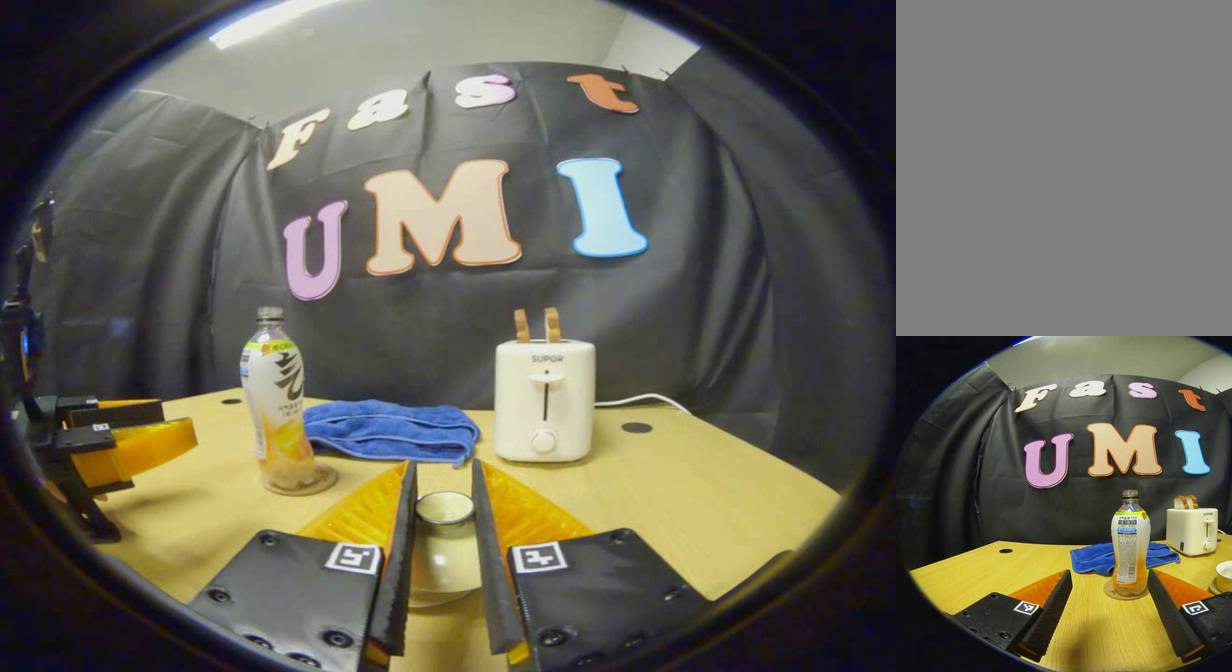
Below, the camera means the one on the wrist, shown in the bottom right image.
How far back from the lens is the point at (x=1188, y=486)?
=> 0.518m
is the point at (x=1038, y=429) nearer to camera compared to the round coaster at pixel (x=1125, y=593)
(Y/N)
=> N
The point at (x=1055, y=400) is how far from the camera?
=> 0.754m
Guess how far the point at (x=1182, y=579) is from the lens.
=> 0.197m
In this picture, how far from the camera is the point at (x=1128, y=597)?
=> 0.193m
